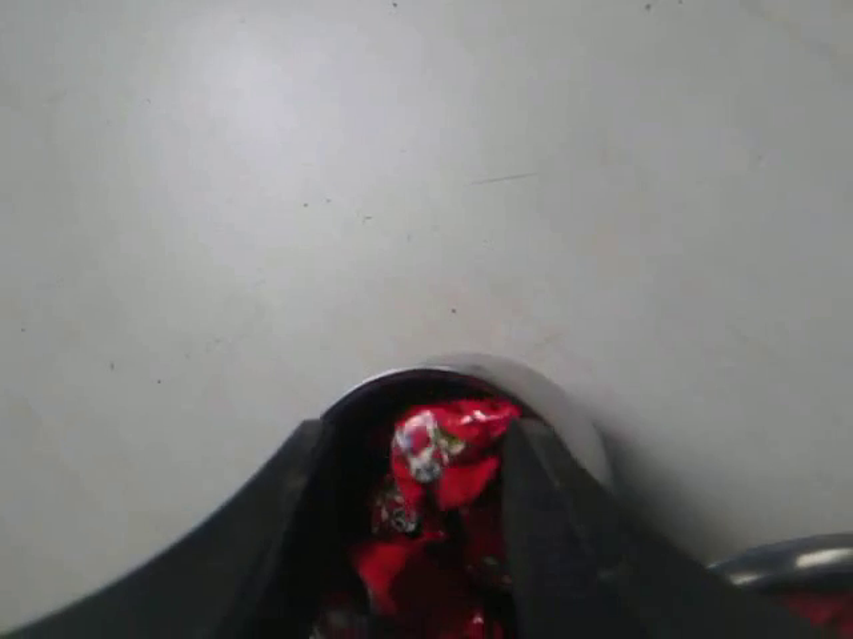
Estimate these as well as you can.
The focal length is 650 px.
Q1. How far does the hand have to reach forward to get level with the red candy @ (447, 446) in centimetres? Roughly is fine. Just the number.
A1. 2

